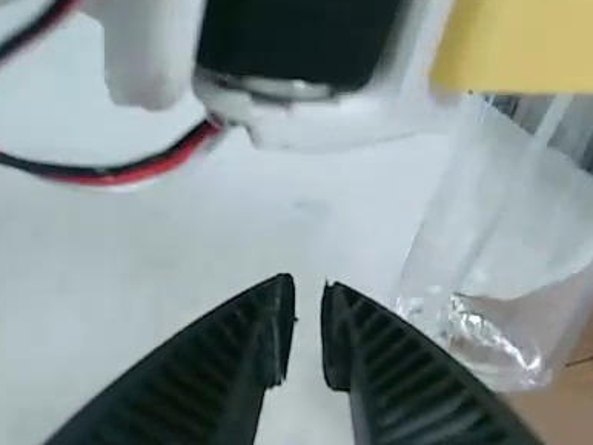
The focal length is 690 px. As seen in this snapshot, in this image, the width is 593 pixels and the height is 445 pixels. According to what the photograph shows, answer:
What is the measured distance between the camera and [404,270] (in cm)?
34.5

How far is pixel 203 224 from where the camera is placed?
337 mm

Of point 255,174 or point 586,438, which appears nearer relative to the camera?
point 586,438

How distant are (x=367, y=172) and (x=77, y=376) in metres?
0.217

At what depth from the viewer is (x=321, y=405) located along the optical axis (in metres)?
0.266

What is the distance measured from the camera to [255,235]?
13.38 inches

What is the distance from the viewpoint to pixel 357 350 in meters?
0.113

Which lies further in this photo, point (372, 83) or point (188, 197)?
point (188, 197)

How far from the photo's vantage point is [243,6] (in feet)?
0.226

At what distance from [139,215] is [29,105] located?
12.2cm

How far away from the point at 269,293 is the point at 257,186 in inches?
9.75

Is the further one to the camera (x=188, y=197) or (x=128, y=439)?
(x=188, y=197)

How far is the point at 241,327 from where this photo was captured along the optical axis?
118mm

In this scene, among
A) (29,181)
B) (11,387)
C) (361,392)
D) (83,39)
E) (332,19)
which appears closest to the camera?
(332,19)

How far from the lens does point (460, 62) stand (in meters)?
0.079

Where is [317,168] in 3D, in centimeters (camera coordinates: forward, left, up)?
(40.3, -1.2, 3.2)

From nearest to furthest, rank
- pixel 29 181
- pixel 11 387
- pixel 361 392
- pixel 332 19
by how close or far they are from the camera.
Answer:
pixel 332 19, pixel 361 392, pixel 11 387, pixel 29 181

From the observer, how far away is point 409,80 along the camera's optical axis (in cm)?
8.1

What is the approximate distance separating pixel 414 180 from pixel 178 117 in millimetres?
149

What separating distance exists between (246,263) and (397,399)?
226 mm

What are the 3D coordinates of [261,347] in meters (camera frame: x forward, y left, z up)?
(0.119, 0.006, -0.021)

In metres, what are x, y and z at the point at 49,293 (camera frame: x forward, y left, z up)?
(0.282, 0.097, -0.028)

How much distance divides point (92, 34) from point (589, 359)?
15.42 inches
